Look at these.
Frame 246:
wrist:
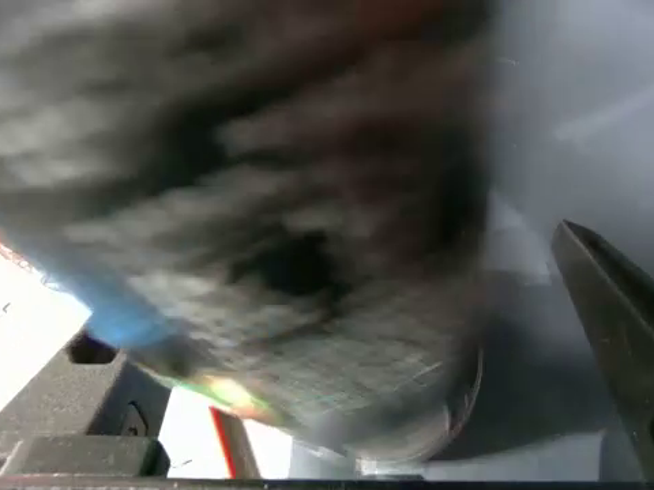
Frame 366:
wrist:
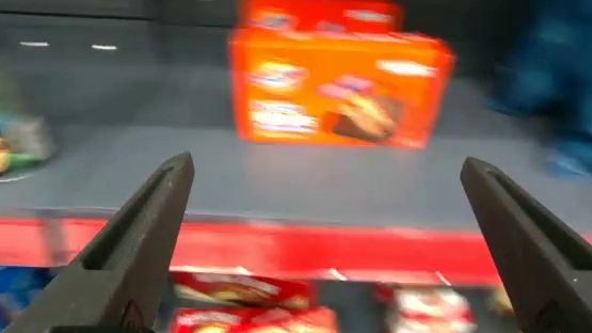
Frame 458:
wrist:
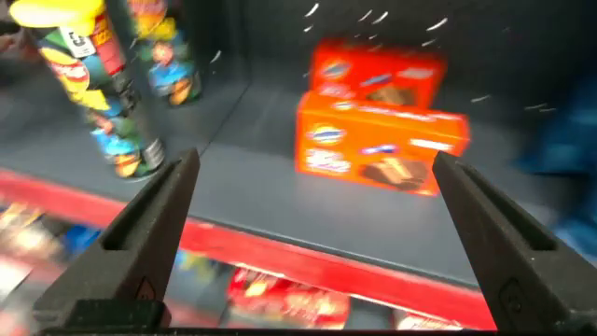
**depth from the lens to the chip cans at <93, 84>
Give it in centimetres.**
28.6 cm

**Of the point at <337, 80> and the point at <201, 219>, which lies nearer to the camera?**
the point at <201, 219>

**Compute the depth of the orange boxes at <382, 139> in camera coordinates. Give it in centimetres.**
31.9 cm

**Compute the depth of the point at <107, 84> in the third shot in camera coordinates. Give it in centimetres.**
29.2 cm

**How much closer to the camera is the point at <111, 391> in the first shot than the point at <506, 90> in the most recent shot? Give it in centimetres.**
36.0 cm

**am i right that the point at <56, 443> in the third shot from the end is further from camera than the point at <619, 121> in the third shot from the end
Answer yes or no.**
no

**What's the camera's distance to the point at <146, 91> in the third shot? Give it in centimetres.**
50.8 cm

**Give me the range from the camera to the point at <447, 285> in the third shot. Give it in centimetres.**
30.9 cm

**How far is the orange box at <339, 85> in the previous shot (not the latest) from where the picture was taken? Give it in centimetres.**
30.7 cm

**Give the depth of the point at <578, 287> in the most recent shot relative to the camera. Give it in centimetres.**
6.8 cm

